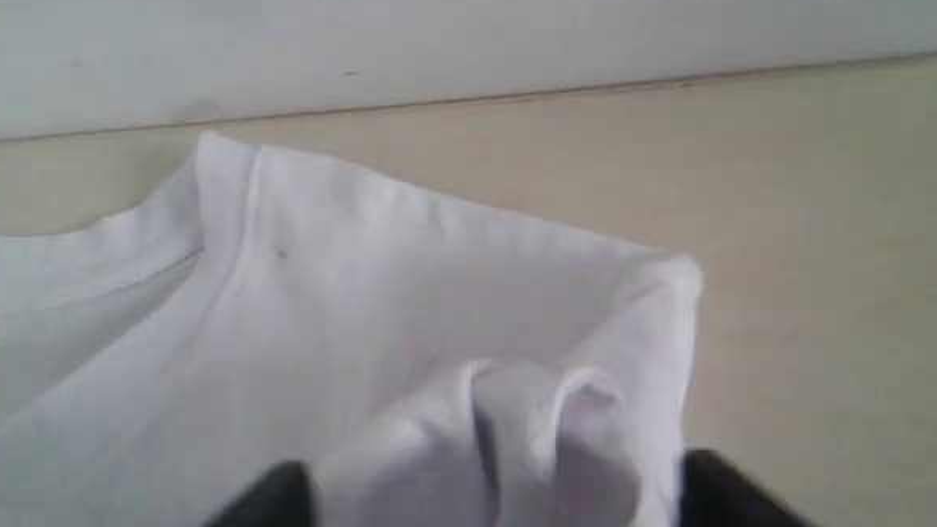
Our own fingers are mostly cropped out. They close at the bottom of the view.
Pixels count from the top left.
What movement along the gripper's own three axes takes its tips to the white T-shirt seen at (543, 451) (metres)? A rough figure will do.
Right: 0.01 m, then up: 0.01 m, then forward: 0.01 m.

